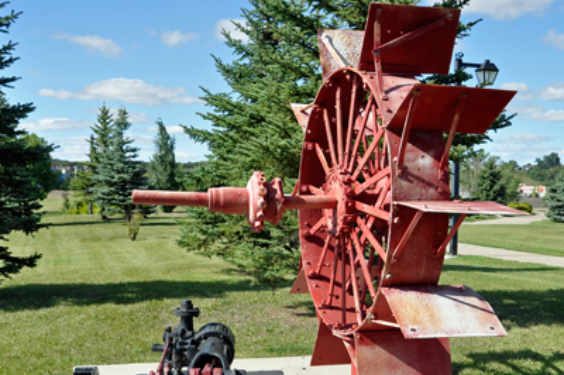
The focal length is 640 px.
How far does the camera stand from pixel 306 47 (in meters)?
10.9

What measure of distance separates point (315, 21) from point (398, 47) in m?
4.88

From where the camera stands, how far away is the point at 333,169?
694cm

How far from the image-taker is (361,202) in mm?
6316

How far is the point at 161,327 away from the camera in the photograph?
11.1m

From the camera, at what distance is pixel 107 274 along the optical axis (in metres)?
18.2

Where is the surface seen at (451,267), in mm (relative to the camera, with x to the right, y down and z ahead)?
(5004, 2344, 18576)

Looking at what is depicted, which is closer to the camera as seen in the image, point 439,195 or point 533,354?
point 439,195

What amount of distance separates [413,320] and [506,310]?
7.68 meters

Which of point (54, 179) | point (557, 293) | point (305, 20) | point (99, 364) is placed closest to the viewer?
point (99, 364)

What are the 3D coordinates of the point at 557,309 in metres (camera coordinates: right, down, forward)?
(5.30, 2.34, 12.03)

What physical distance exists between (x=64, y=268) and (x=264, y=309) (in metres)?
10.2

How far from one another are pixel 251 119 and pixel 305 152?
17.2 ft

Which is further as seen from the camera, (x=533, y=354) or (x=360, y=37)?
(x=533, y=354)

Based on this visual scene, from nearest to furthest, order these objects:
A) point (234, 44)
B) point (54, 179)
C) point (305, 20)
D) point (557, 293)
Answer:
1. point (305, 20)
2. point (557, 293)
3. point (234, 44)
4. point (54, 179)

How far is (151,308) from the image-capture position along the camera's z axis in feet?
41.9

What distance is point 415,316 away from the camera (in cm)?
507

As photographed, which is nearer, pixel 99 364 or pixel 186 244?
pixel 99 364

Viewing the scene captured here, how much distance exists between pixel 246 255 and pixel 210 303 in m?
1.90

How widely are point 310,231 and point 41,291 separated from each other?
32.3 ft

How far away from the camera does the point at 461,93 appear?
5236mm

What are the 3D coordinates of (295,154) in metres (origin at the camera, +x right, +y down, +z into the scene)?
(0.22, -0.54, 10.50)

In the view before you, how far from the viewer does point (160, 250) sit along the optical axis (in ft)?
84.1
